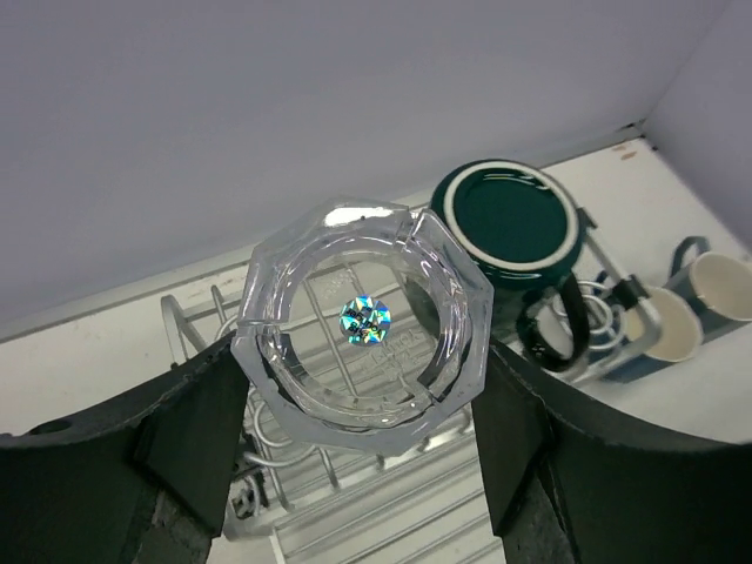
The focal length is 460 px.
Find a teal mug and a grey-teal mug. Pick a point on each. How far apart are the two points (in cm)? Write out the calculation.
Teal mug: at (515, 220), depth ≈ 23.7 cm
Grey-teal mug: at (713, 282), depth ≈ 50.7 cm
Gap across the image ≈ 30.3 cm
Depth gap = 50.7 - 23.7 = 27.0 cm
Total distance = √(gap across the image² + depth gap²) = √(30.3² + 27.0²) = 40.6 cm
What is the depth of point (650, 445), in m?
0.06
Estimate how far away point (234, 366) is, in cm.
13.0
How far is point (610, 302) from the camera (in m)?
0.31
